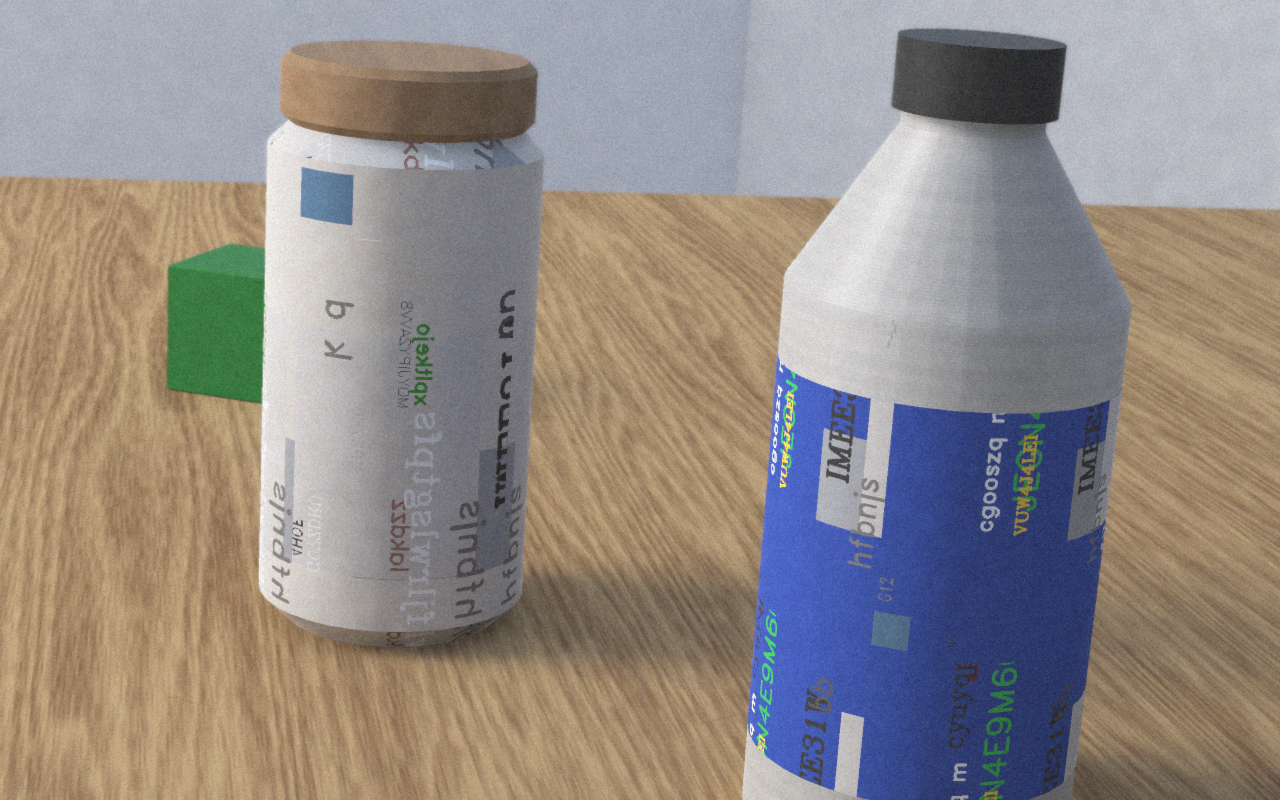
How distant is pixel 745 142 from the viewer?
425.2 cm

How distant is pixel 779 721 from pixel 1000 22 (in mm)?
3497

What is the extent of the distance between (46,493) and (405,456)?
0.494 feet

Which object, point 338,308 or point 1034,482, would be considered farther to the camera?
point 338,308

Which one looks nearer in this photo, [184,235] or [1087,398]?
[1087,398]

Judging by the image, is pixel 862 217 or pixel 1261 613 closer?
pixel 862 217

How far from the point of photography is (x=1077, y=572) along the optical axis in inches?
16.11

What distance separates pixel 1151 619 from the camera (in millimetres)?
557

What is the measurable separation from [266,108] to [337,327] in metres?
3.08

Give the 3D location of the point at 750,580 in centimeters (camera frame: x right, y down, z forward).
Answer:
(2.8, 4.5, 56.6)

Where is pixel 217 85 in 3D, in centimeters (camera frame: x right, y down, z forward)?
(-63.5, -47.3, 341.8)

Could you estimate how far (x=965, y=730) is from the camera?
406 mm

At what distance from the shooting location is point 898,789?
0.41 metres

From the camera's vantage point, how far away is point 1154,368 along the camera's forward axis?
2.660 ft

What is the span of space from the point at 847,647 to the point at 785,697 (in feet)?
0.06

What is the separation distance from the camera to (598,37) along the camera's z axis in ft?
12.94

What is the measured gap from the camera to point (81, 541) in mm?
563
